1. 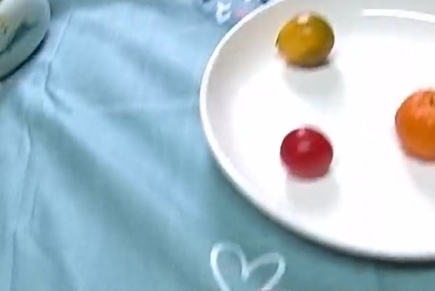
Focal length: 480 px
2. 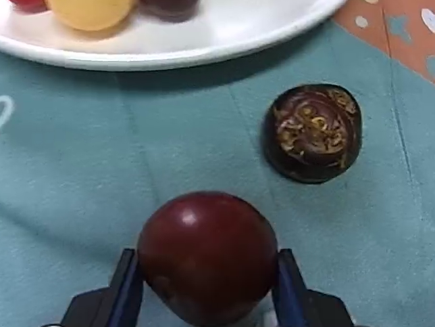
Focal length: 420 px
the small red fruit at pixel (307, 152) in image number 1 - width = 3.1 centimeters
